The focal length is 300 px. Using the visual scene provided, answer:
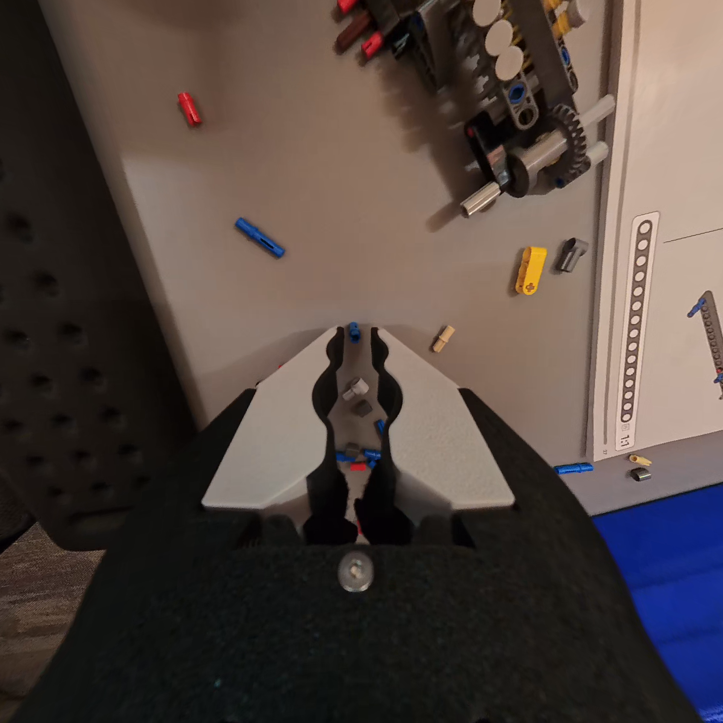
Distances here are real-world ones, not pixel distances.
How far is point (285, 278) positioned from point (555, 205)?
140 millimetres

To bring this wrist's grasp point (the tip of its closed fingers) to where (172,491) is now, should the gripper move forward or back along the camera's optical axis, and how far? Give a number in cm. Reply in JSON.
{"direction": "back", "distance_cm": 8.6}

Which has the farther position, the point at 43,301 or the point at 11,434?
the point at 11,434

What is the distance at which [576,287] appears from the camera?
16.6 centimetres

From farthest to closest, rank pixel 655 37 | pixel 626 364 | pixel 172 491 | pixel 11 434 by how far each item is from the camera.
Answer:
pixel 626 364 → pixel 11 434 → pixel 655 37 → pixel 172 491

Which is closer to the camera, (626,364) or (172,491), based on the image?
(172,491)

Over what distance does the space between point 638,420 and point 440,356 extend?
0.463 feet

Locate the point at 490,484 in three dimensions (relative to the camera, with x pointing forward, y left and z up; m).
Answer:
(0.067, -0.028, -0.027)

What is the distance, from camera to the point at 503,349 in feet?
0.578

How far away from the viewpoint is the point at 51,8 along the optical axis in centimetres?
11.4

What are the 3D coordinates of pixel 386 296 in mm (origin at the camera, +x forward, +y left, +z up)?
(161, -14, 34)

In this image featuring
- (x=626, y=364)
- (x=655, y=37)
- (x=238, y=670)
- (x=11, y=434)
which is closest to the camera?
(x=238, y=670)

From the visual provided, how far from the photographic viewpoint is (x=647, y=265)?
162 mm

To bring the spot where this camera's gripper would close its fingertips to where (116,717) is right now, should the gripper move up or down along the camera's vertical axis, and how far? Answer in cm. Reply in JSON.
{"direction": "down", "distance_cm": 5.8}

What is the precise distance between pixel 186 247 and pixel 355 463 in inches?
6.01

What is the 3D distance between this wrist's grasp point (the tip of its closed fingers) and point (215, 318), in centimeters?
7.6

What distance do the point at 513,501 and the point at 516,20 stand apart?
0.154m

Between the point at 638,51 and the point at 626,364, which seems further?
the point at 626,364

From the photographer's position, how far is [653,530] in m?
0.206

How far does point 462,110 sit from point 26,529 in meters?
0.393

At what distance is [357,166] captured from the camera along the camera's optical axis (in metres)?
0.140

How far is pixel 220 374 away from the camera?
17.0 cm

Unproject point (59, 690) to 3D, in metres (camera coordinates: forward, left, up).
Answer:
(0.041, 0.041, -0.045)

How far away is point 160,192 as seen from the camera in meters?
0.137

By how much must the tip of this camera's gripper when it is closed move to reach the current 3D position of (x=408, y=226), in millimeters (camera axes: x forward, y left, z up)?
(-2, -24, 51)

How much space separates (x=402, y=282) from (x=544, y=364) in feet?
0.330

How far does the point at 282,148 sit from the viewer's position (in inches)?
5.32
